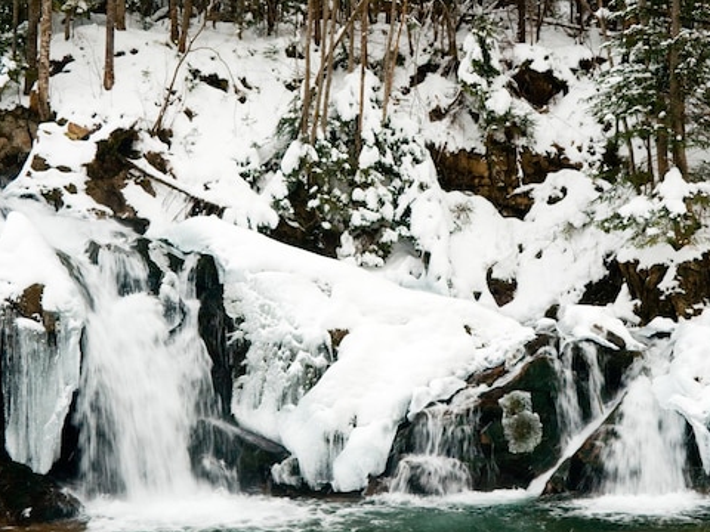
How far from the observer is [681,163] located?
1173cm

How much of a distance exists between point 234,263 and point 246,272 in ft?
0.86

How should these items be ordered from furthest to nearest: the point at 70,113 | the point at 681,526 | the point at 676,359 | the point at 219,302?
the point at 70,113 > the point at 219,302 > the point at 676,359 > the point at 681,526

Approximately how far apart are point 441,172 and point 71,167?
24.6 ft

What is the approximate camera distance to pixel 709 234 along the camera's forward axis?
474 inches

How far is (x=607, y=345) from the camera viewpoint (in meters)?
8.84

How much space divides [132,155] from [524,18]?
11409mm

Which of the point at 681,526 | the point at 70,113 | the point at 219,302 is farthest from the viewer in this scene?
the point at 70,113

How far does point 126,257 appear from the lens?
1012 cm

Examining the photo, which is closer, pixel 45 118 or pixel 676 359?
pixel 676 359

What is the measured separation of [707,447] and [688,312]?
431 cm

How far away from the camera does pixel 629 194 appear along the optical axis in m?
13.0

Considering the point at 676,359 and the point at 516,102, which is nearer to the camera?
the point at 676,359

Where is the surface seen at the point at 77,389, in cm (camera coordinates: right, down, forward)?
(-317, 141, 814)

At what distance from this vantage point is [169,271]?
10.1 m

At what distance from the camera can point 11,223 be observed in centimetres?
854

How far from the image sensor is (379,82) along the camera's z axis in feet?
53.5

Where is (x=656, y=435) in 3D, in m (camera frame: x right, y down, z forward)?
(3.46, 1.94, 7.98)

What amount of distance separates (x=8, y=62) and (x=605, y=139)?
12.6 m

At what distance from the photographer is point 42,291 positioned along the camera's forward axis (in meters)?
8.05

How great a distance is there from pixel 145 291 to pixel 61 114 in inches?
249

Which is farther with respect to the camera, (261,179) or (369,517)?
(261,179)

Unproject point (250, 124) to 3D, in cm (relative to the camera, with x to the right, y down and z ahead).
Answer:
(-234, -318, 1584)
